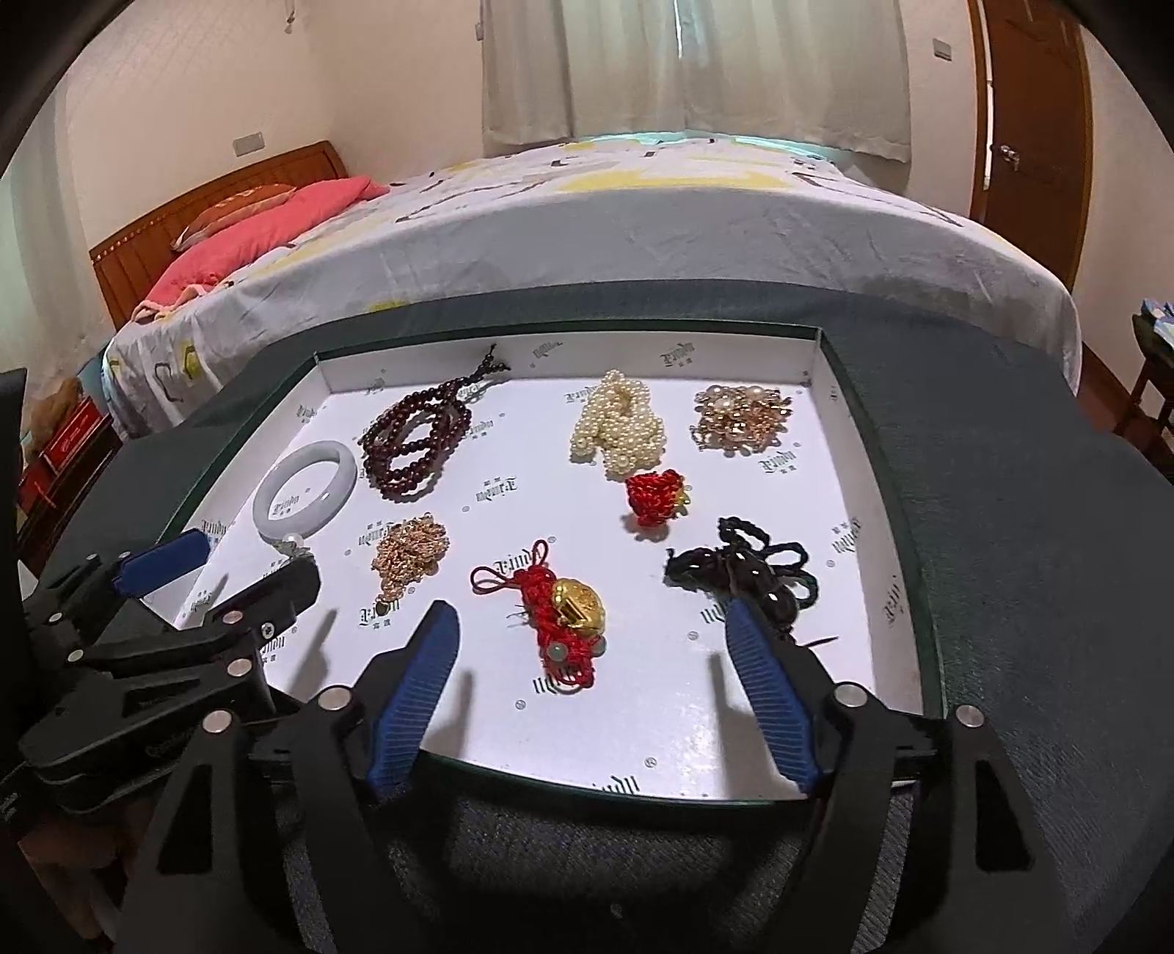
Prompt: Does the gold charm at (577, 604) fit in 3.4 cm of space side to side?
1) No
2) Yes
Response: 2

Prompt: whats closer to the camera the shallow white-lined tray at (666, 723) or the gold charm at (577, 604)
1) the shallow white-lined tray
2) the gold charm
Response: 1

